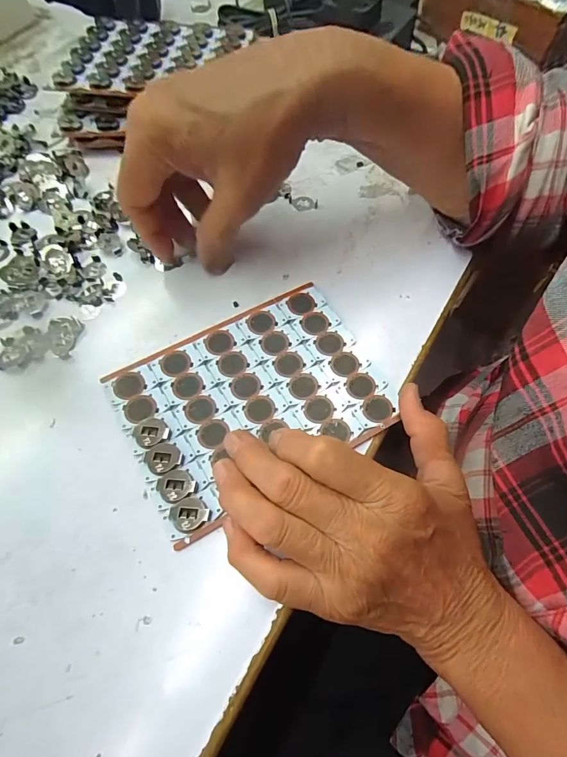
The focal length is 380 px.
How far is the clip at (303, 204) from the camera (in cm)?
29.9
